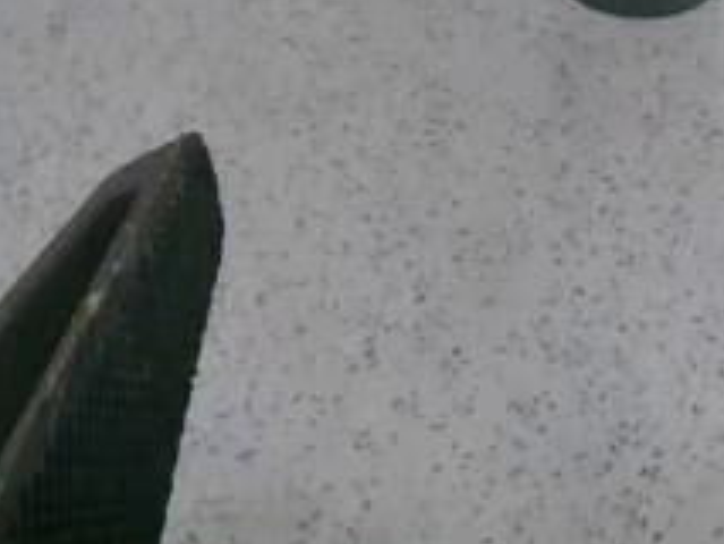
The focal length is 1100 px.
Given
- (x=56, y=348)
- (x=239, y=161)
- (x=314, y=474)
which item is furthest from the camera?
(x=239, y=161)

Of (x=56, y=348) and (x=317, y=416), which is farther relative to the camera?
(x=317, y=416)

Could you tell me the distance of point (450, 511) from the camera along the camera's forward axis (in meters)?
0.29

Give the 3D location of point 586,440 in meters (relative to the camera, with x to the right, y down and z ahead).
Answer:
(0.063, 0.047, 0.304)

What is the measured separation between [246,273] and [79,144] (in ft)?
0.31

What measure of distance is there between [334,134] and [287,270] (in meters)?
0.07

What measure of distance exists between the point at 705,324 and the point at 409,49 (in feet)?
0.56

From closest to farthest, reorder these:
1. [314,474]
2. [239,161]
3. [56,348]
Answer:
[56,348], [314,474], [239,161]

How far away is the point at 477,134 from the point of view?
392 mm

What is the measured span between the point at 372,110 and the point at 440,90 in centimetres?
2.7

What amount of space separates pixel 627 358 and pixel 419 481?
7.1cm

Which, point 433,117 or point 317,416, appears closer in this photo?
point 317,416

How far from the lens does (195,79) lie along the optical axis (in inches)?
16.98

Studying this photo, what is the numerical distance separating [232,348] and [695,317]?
140 millimetres

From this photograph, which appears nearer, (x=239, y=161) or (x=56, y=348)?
(x=56, y=348)

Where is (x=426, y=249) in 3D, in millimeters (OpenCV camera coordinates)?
(22, -7, 359)

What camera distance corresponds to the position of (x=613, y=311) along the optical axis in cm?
33.2

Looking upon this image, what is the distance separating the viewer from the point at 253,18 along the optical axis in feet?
1.50

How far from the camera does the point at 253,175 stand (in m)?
0.39

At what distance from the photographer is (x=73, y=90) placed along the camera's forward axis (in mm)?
436

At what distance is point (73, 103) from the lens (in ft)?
1.41

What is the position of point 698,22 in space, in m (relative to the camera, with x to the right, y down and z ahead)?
(0.135, -0.100, 0.423)

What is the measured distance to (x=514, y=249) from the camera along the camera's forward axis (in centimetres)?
35.4
